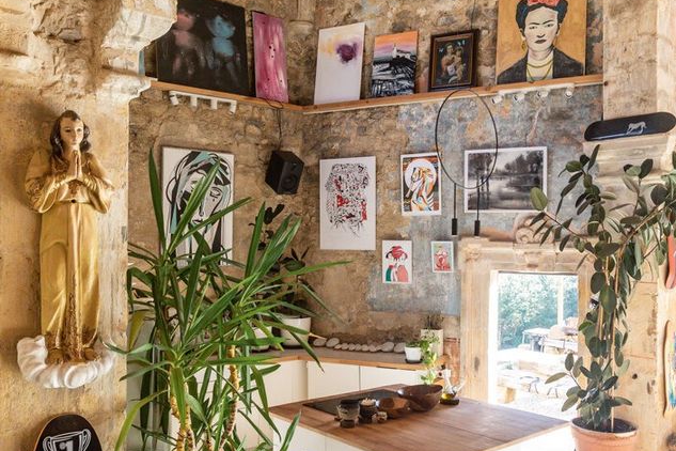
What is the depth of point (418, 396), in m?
4.133
